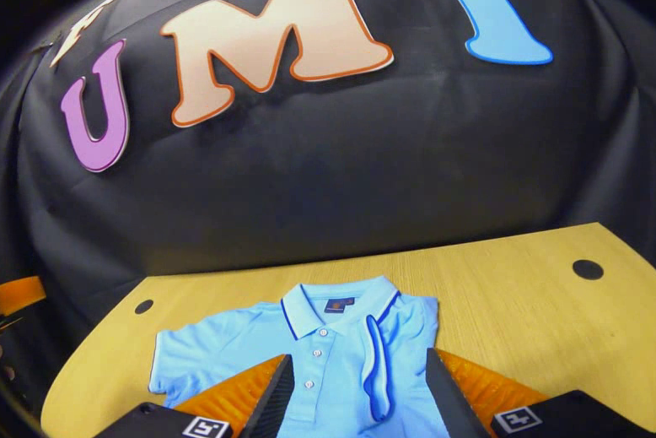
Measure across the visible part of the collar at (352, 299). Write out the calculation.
Physical size ≈ 16.8 cm
Edges: (284, 314), (397, 290)
Size in the image = √((397 - 284)² + (314 - 290)²) = 116 px
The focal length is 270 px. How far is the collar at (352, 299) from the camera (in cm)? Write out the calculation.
Depth = focal length × physical size / size in the image = 270 × 16.8 / 116 = 39.1 cm
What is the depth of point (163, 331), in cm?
36.6
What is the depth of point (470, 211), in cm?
42.6
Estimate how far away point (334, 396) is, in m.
0.240
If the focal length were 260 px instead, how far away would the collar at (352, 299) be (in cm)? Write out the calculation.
Depth = focal length × physical size / size in the image = 260 × 16.8 / 116 = 37.7 cm
